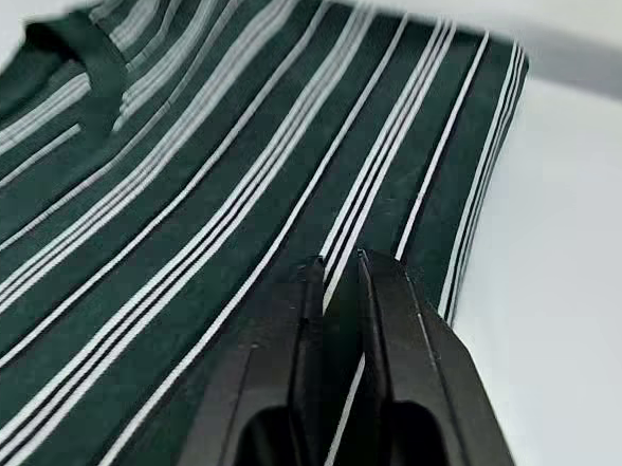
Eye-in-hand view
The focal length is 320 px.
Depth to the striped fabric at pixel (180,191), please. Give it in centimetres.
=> 13.9
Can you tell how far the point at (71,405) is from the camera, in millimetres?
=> 95
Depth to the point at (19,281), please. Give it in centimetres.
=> 12.1
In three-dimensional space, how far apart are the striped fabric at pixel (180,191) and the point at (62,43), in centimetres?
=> 13.9
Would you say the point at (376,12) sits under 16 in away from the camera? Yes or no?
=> Yes
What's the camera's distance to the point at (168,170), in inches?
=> 5.7
